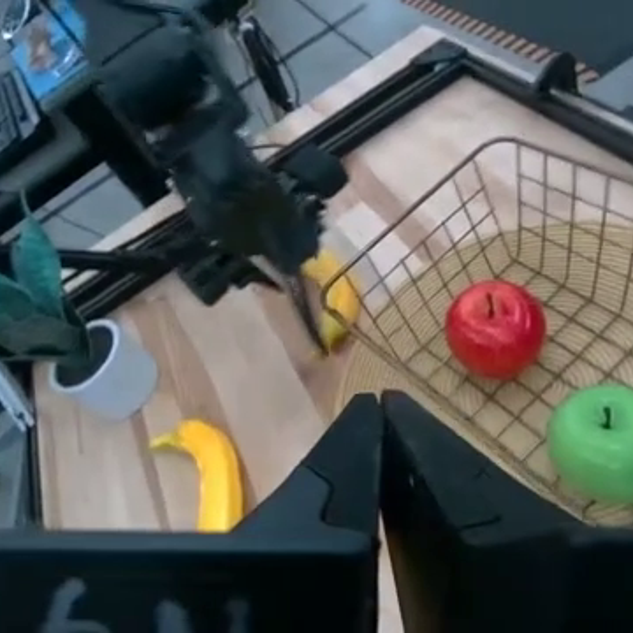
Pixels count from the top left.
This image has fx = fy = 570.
1. To approach the red apple at pixel [496, 317] from the side away from the green apple at pixel [609, 424], do I come in from the left or right, in the camera view?
left
2. If you stood in front of the camera looking at it, would the red apple at pixel [496, 317] be on your right?
no
3. If the camera pans right, will the green apple at pixel [609, 424] drift toward the middle of the frame?
yes
